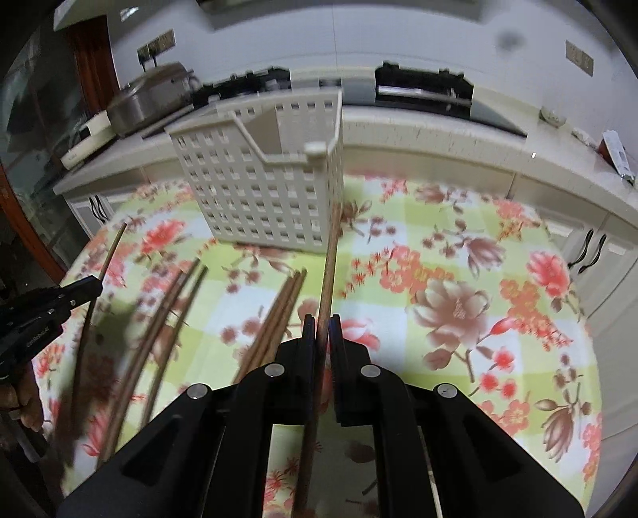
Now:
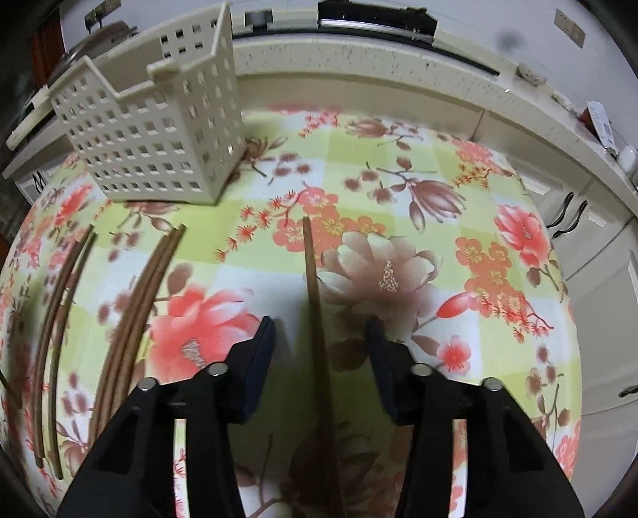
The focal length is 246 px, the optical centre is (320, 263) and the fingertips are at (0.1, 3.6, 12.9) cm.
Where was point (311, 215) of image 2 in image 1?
[403, 267]
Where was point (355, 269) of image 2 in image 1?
[437, 304]
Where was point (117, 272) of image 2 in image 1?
[239, 302]
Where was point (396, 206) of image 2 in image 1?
[458, 259]
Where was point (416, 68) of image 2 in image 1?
[467, 145]
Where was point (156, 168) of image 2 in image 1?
[284, 222]
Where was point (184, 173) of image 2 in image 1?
[311, 230]
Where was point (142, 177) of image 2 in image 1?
[266, 227]
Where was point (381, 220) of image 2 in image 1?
[450, 270]
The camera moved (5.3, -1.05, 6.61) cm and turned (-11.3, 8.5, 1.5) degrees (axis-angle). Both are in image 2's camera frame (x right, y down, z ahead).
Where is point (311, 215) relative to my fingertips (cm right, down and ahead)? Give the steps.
Same point in image 1: (403, 267)
Lens distortion: too large to triangulate
Estimated depth ≈ 17.2 cm
Right of the camera = (x - centre x) × depth / focal length = (311 - 320) × 17.2 / 246 = -0.6 cm
Down from the camera = (y - centre y) × depth / focal length = (215 - 263) × 17.2 / 246 = -3.4 cm
Offset = (right, down, depth) - fingertips = (-0.6, -3.4, 17.2) - (0.1, 3.6, 12.9) = (-0.7, -7.0, 4.3) cm
Between the fingers? no
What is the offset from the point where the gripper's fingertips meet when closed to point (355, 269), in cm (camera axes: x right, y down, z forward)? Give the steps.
Same point in image 1: (437, 304)
Lens distortion: too large to triangulate
Estimated depth ≈ 15.0 cm
Right of the camera = (x - centre x) × depth / focal length = (355 - 320) × 15.0 / 246 = 2.1 cm
Down from the camera = (y - centre y) × depth / focal length = (269 - 263) × 15.0 / 246 = 0.4 cm
Offset = (right, down, depth) - fingertips = (2.1, 0.4, 15.0) - (0.1, 3.6, 12.9) = (2.0, -3.2, 2.1) cm
Between the fingers? no
